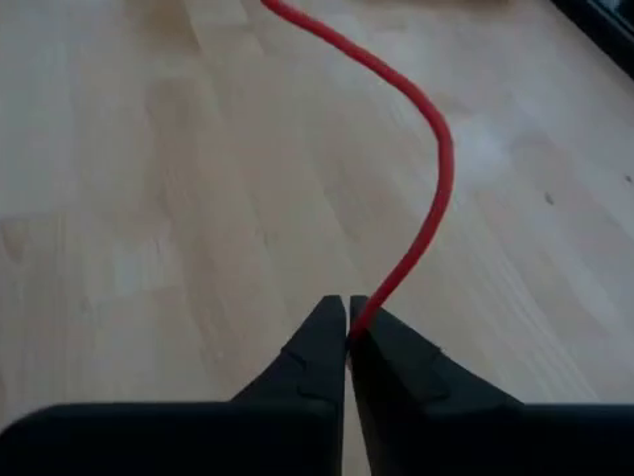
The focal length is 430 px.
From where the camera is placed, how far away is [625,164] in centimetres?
30.6

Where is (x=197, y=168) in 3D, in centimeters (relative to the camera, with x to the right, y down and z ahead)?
(-6.9, -4.0, 24.5)

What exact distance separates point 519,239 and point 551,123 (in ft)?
0.39

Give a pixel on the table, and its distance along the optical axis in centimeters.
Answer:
[388, 165], 27.0 centimeters

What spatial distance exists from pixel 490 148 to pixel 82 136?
25.8 cm

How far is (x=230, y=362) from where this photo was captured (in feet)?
0.62

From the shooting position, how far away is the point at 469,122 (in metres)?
0.30

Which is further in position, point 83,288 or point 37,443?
point 83,288

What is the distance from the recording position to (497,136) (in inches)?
11.85

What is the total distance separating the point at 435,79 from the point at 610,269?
0.580 feet

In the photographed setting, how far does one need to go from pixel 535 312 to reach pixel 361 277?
0.10m

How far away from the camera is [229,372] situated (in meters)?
0.19

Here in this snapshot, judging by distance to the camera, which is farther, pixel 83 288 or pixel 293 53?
pixel 293 53

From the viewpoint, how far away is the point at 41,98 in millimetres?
256

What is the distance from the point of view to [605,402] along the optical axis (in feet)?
0.68

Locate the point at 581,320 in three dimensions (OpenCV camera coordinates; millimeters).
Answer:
(141, 44, 230)

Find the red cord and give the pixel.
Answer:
[365, 315]

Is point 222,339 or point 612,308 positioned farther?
point 612,308

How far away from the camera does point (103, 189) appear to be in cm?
22.7
